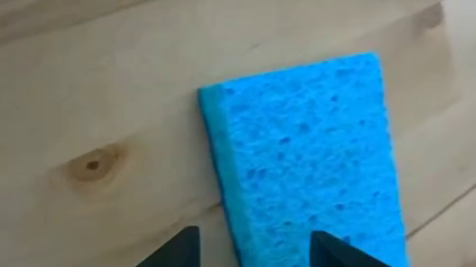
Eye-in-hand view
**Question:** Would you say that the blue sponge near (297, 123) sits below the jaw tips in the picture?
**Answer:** No.

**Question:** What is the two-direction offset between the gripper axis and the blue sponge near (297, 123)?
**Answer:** 1.3 cm to the right, then 3.2 cm up.

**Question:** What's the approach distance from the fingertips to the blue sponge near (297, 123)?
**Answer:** About 2.4 cm.

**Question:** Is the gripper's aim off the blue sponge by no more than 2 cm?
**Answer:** No.

